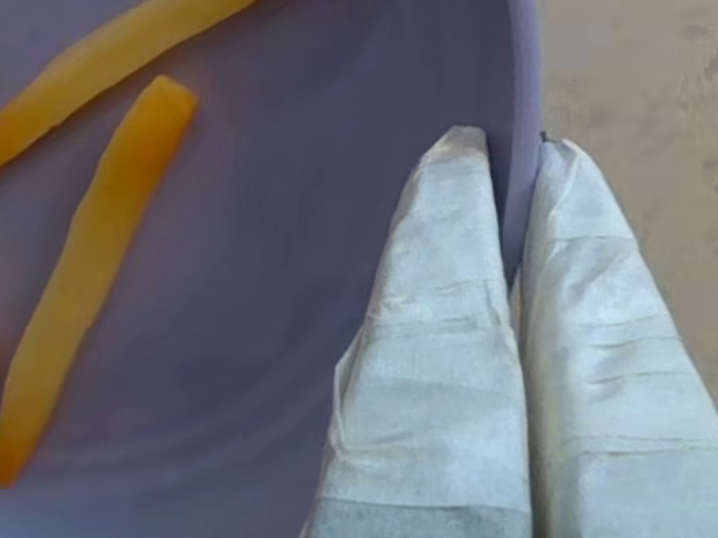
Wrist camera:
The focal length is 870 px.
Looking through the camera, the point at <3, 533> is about 19.3 cm away.
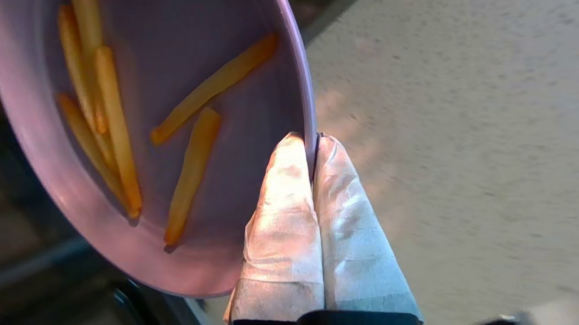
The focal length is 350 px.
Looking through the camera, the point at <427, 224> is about 24.6 cm away.
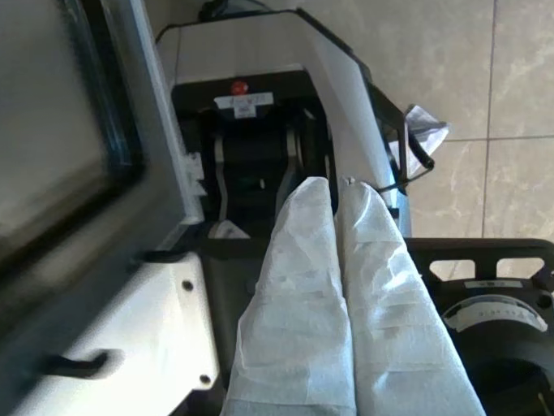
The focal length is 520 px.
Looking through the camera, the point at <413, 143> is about 95.4 cm away.
